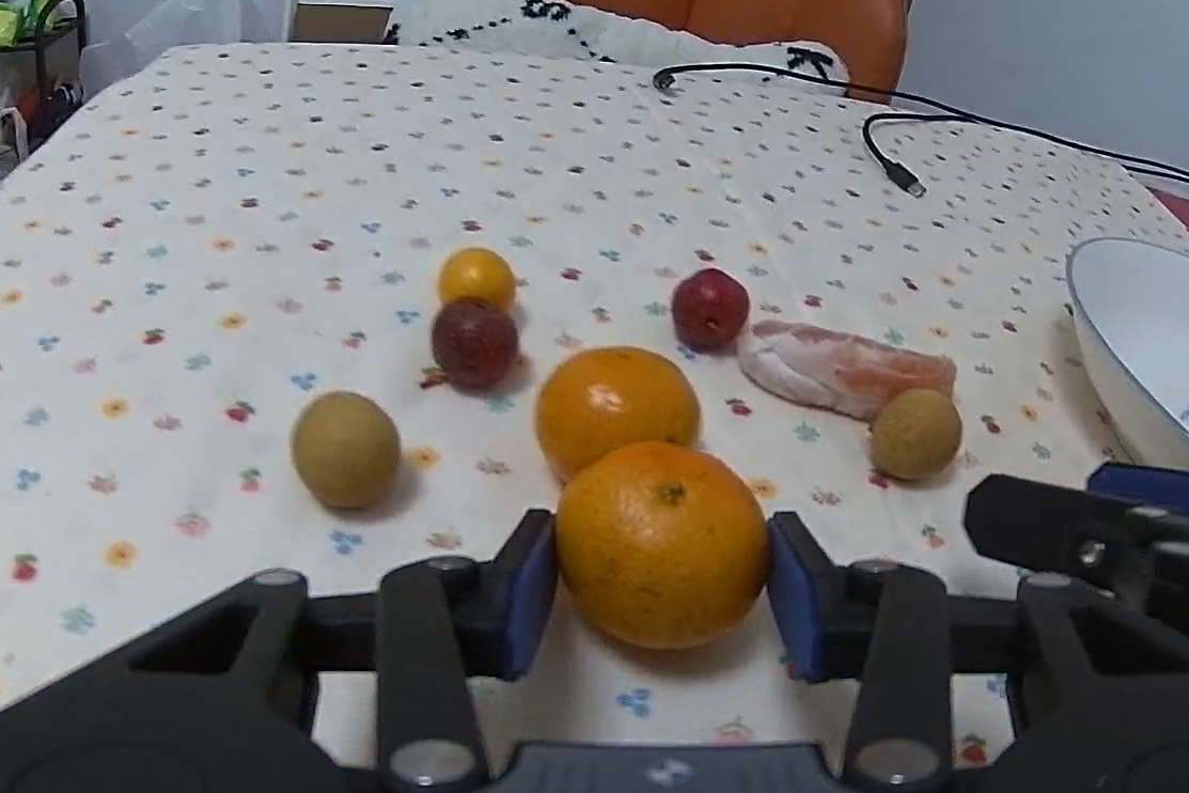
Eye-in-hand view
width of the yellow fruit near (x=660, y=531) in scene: 38 millimetres
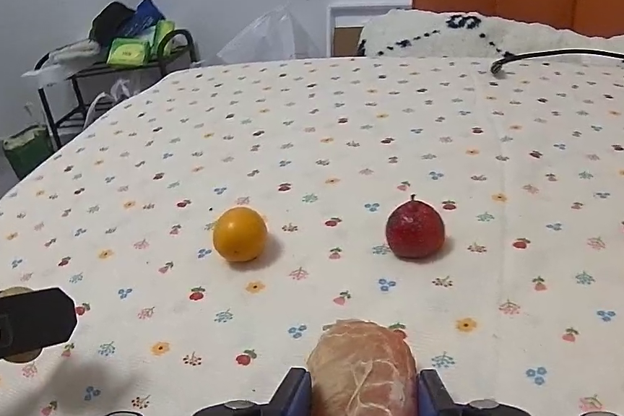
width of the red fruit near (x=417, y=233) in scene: 25 millimetres
